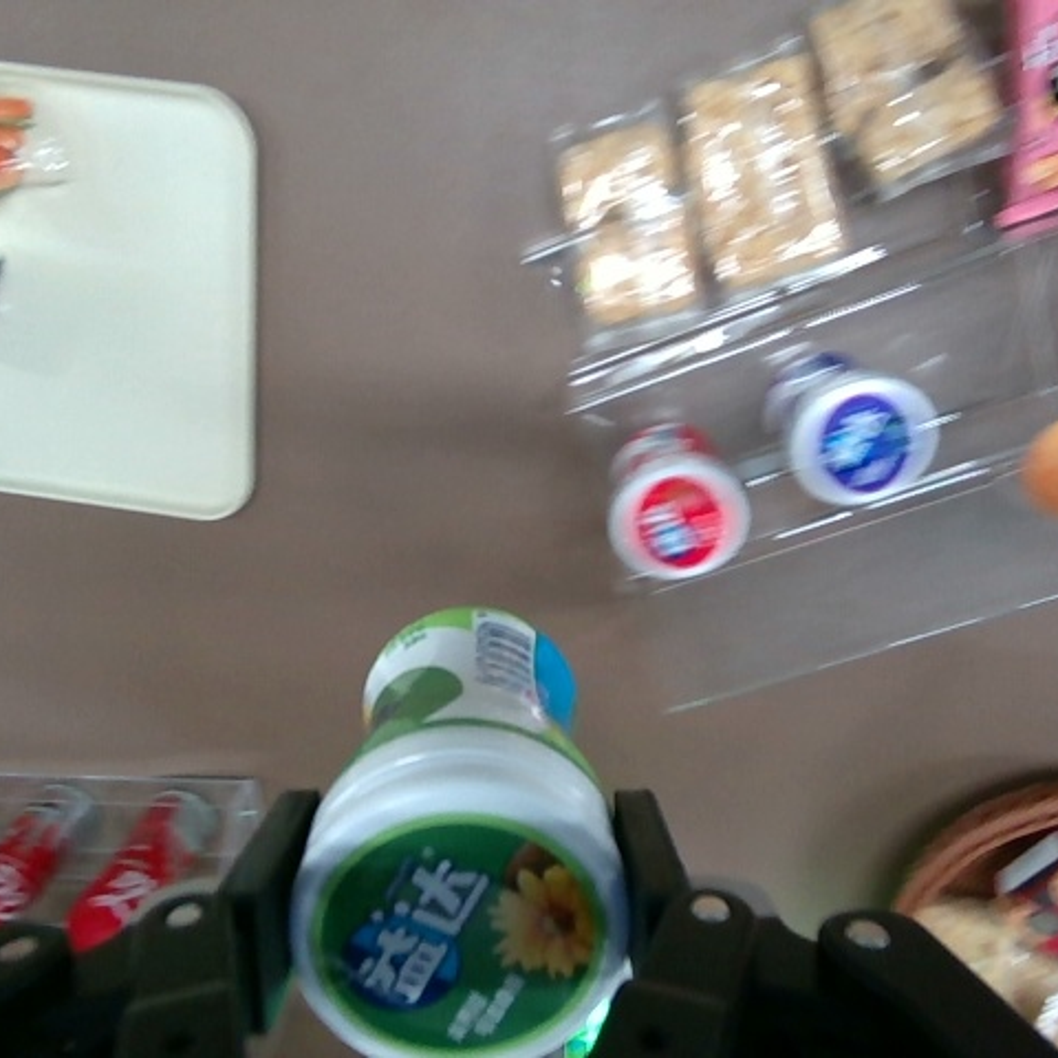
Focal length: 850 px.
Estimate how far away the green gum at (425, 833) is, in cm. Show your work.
Real size ~ 4.7 cm
Edges: (309, 833), (611, 833)
Apparent size = 611 - 309 = 302 px
Depth = focal length * real size / apparent size = 850 * 4.7 / 302 = 13.2 cm
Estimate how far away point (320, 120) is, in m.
0.49
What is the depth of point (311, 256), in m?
0.52
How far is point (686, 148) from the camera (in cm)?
45.4
